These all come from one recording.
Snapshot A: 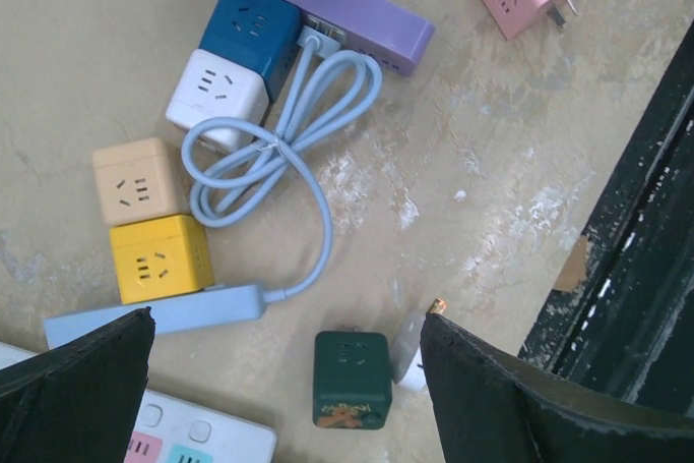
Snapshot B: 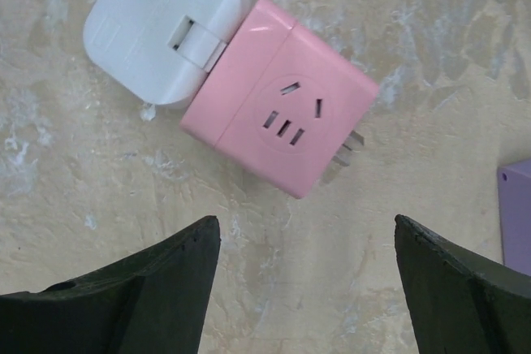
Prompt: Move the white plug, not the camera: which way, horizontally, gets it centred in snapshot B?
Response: right

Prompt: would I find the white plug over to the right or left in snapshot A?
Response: left

